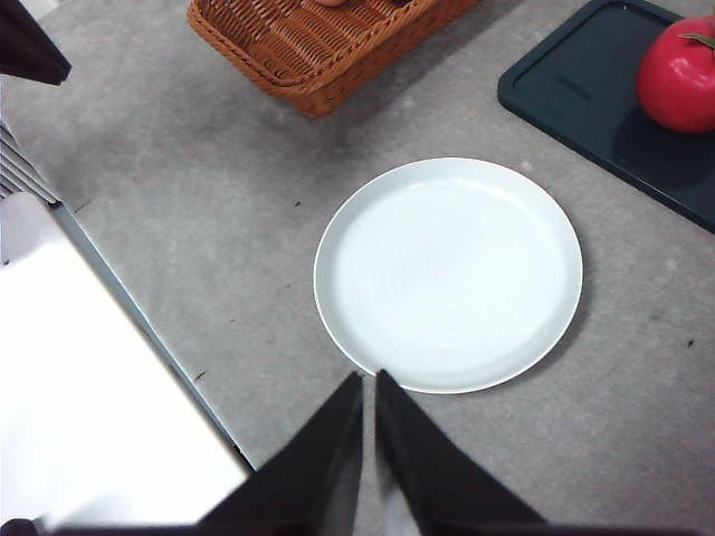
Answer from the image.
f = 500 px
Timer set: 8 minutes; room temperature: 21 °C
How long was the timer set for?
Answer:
8 minutes
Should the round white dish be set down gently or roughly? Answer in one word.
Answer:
Gently
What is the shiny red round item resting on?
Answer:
A dark tray
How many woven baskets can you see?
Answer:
Just one
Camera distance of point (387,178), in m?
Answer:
0.399
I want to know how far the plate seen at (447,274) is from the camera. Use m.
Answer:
0.366
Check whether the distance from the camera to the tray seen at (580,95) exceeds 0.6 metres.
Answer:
Nope
